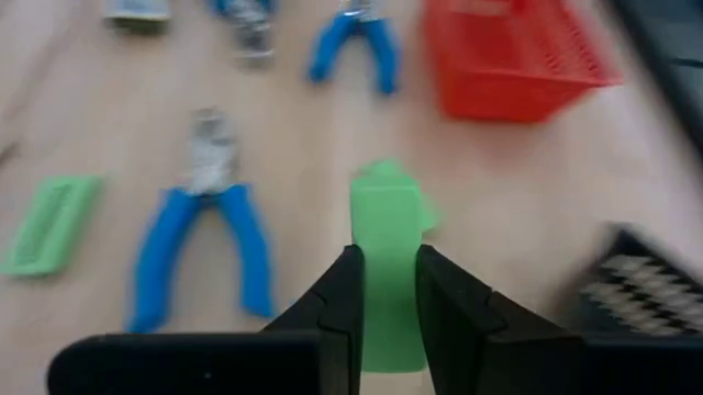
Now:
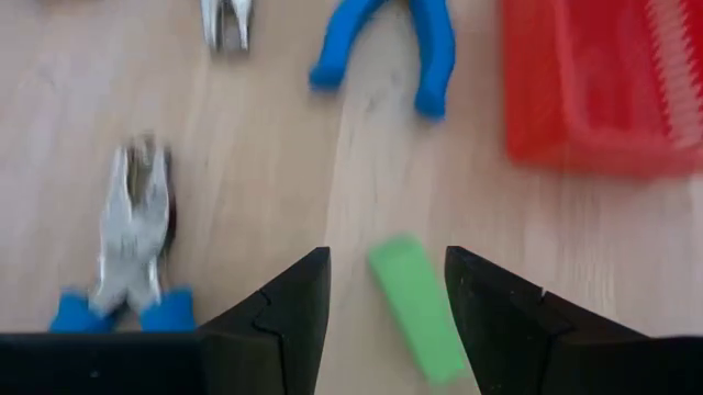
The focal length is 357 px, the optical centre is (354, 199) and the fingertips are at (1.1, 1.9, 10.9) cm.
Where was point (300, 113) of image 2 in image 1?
[303, 100]
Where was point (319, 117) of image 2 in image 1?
[317, 102]
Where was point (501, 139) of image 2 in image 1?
[439, 104]
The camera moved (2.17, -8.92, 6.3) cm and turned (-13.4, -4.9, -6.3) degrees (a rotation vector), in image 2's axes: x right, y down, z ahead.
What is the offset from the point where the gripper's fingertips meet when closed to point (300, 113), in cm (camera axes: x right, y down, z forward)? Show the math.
Same point in image 1: (303, 100)
Lens distortion: small
Without the rotation = (303, 100) rotated by (13.4, 4.9, 6.3) degrees = (347, -1)
Disparity in y = -1 - 113 = -114 px
Pixels from centre = -1 - 199 = -200 px
Depth = (focal length × move down - pixels from centre × move ahead) / disparity = (357 × (-8.92) - (-200) × 6.3) / (-114) = (-3184.44 - (-1260)) / (-114) = -1924.44 / (-114) = 16.9 cm
Right of the camera = (x - centre x) × depth / focal length = (300 - 354) × 16.9 / 357 = -2.6 cm
Down from the camera = (y - centre y) × depth / focal length = (113 - 199) × 16.9 / 357 = -4.1 cm
From the fingertips = (right, down, depth) - fingertips = (-2.6, -4.1, 16.9) - (1.1, 1.9, 10.9) = (-3.7, -6.0, 6.0) cm
Would closing now pinch that exact spot? no
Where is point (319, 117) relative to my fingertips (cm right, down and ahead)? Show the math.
Same point in image 1: (317, 102)
Lens distortion: small
Without the rotation = (317, 102) rotated by (13.4, 4.9, 6.3) degrees = (362, 3)
Disparity in y = 3 - 117 = -114 px
Pixels from centre = 3 - 199 = -196 px
Depth = (focal length × move down - pixels from centre × move ahead) / disparity = (357 × (-8.92) - (-196) × 6.3) / (-114) = (-3184.44 - (-1234.8)) / (-114) = -1949.64 / (-114) = 17.1 cm
Right of the camera = (x - centre x) × depth / focal length = (319 - 354) × 17.1 / 357 = -1.7 cm
Down from the camera = (y - centre y) × depth / focal length = (117 - 199) × 17.1 / 357 = -3.9 cm
From the fingertips = (right, down, depth) - fingertips = (-1.7, -3.9, 17.1) - (1.1, 1.9, 10.9) = (-2.8, -5.8, 6.2) cm
Would closing now pinch that exact spot? no
